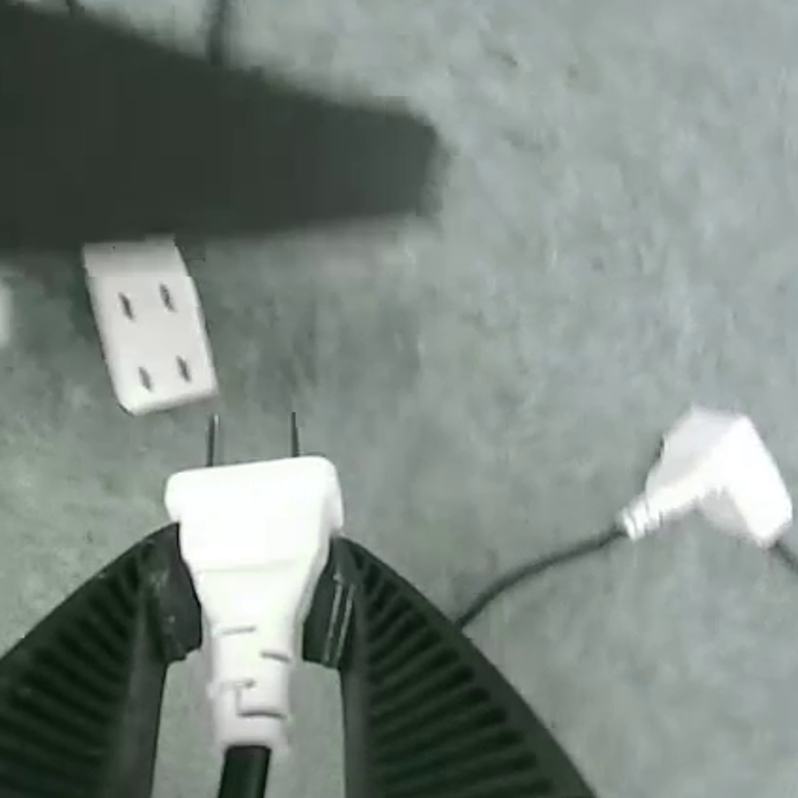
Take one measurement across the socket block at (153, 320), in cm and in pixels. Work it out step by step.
Real span ≈ 3.0 cm
Edge pixels: (101, 333), (199, 309)
Span in pixels = √((199 − 101)² + (333 − 309)²) = 101 px
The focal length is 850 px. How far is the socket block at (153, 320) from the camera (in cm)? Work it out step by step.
Depth = focal length × real span ÷ span in pixels = 850 × 3.0 ÷ 101 = 25.2 cm
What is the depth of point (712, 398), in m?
0.335
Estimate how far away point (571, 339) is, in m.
0.314
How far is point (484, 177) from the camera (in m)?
0.295
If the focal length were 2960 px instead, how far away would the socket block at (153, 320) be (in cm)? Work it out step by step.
Depth = focal length × real span ÷ span in pixels = 2960 × 3.0 ÷ 101 = 87.9 cm
